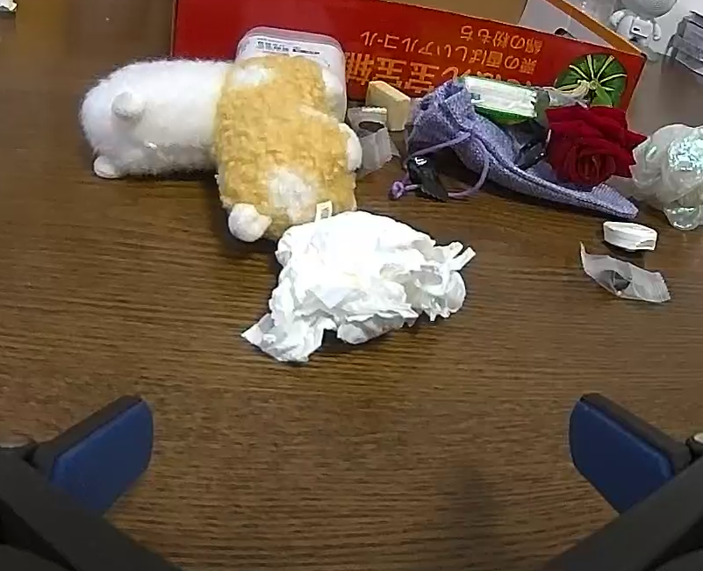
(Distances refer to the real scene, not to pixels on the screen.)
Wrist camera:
Question: I want to know how far the spot at x=365, y=232 is from the spot at x=595, y=369. Tell me briefly.
Answer: I'd say 10.6 cm.

Question: I want to know how far the spot at x=414, y=45 is from the spot at x=694, y=55. Tell me briefly.
Answer: I'd say 61.9 cm.

Question: I want to know how far the spot at x=658, y=13 is from the spot at x=271, y=116. Tell me briefly.
Answer: I'd say 73.0 cm.

Question: Camera distance of the spot at x=620, y=24? Tell me briefly.
Answer: Depth: 78.4 cm.

Question: Could you check if the spot at x=658, y=13 is closer to the camera than 200 cm? Yes or no?
Answer: Yes.

Question: Is it the case that the spot at x=694, y=55 is closer to the camera than the spot at x=365, y=232? Yes or no?
Answer: No.

Question: From where this photo was taken, how far away is the spot at x=271, y=116? Tell me briefly.
Answer: Looks like 25.4 cm.

